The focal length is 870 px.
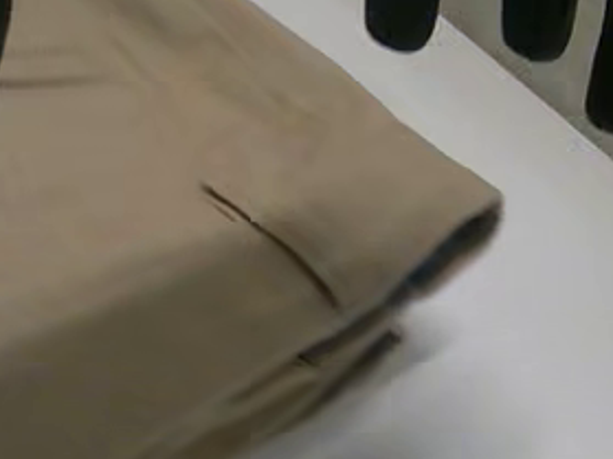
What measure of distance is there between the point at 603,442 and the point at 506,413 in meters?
0.049

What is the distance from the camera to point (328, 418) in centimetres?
24.9

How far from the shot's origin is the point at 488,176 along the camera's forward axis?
48.1 cm

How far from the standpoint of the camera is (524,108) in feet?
2.121

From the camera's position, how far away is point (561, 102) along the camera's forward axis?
27.25 inches

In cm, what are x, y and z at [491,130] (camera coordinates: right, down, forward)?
(11.9, -6.3, 55.5)

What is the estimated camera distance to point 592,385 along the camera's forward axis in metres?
0.345

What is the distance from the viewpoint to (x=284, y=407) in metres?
0.245

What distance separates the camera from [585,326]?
0.387m

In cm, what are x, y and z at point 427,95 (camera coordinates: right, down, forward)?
(7.6, -8.3, 54.8)

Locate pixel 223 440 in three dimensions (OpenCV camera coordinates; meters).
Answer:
(-0.022, 0.055, 0.224)

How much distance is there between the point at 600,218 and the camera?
533mm

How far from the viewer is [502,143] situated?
548mm
